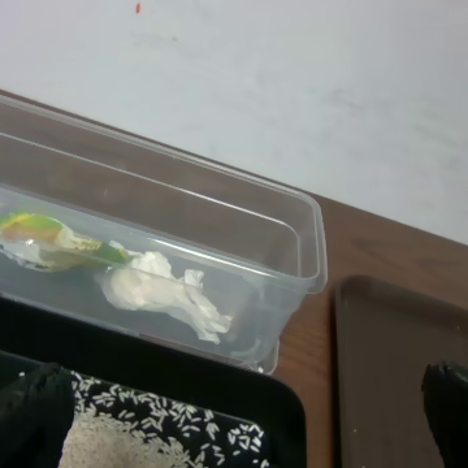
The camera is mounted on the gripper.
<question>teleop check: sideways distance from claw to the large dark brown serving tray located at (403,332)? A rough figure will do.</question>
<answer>6 inches right</answer>
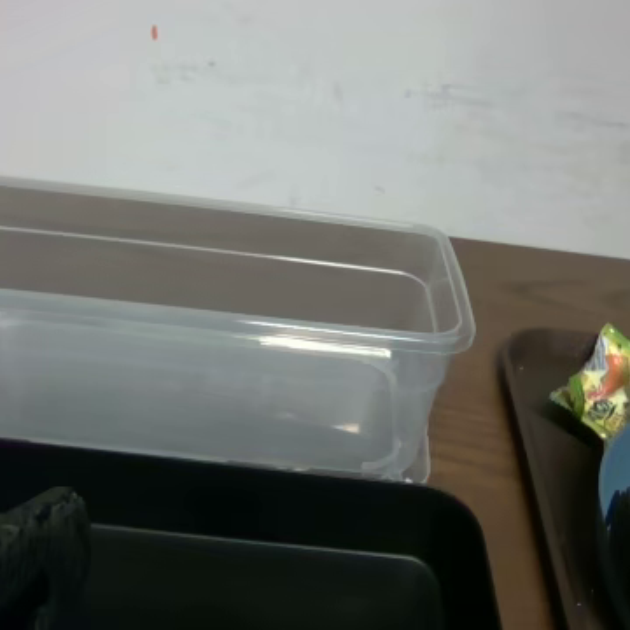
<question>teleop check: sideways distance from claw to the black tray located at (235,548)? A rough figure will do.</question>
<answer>2 inches left</answer>
